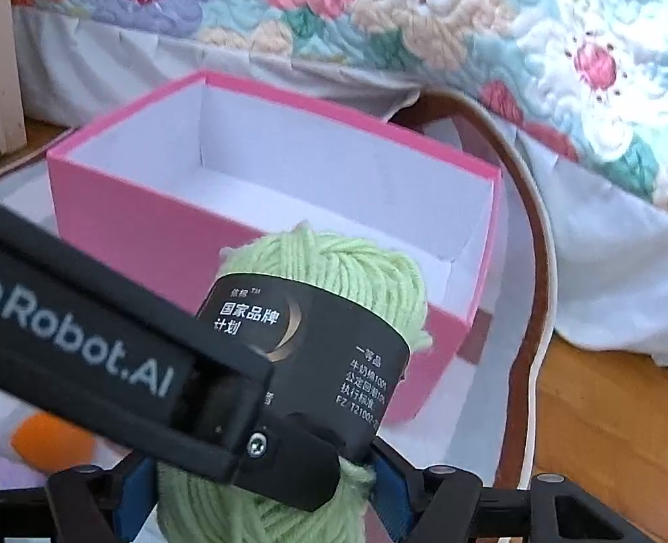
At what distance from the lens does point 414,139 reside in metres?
0.403

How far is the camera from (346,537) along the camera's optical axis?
0.106 m

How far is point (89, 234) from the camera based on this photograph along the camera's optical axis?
12.17 inches

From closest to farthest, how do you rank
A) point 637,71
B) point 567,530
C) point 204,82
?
point 567,530 < point 637,71 < point 204,82

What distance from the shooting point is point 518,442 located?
332 mm

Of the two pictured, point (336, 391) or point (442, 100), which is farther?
point (442, 100)

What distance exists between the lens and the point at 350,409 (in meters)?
0.109

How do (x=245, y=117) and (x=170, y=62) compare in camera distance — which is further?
(x=170, y=62)

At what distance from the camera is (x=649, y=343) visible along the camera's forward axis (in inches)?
15.80

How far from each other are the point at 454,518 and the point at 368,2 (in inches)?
17.54

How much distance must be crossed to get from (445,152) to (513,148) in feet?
0.214

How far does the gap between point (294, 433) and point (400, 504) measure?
0.028 metres

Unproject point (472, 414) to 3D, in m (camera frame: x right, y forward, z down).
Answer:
(0.103, 0.342, 0.100)

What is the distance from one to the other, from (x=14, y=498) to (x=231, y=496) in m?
0.046

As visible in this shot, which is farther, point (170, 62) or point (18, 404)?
point (170, 62)

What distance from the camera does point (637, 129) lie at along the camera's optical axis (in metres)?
0.336

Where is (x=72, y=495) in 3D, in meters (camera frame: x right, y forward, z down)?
(-0.045, 0.071, 0.039)

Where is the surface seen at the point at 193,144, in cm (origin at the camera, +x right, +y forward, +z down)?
(-13.4, 46.6, -12.8)

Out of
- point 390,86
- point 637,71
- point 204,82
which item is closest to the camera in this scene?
point 637,71

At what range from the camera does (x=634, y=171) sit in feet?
1.122

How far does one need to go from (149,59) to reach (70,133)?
5.25 inches

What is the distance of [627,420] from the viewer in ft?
1.248

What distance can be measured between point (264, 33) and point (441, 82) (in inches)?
7.56
